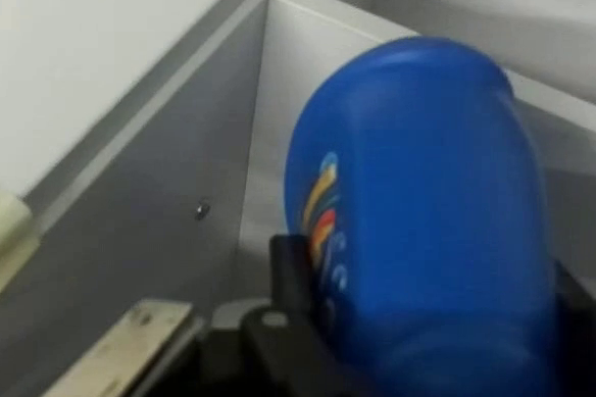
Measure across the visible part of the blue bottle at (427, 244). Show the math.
Physical span ≈ 4.5 cm
Edge pixels: (312, 261), (546, 227)
Span in pixels = √((546 − 312)² + (261 − 227)²) = 236 px
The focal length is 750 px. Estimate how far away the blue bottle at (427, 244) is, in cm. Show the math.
Distance = focal length × physical span ÷ span in pixels = 750 × 4.5 ÷ 236 = 14.3 cm
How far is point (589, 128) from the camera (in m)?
0.189
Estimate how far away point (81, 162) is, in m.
0.157
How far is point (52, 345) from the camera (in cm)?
17.1
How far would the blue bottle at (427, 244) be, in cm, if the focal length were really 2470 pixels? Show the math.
Distance = focal length × physical span ÷ span in pixels = 2470 × 4.5 ÷ 236 = 47.1 cm
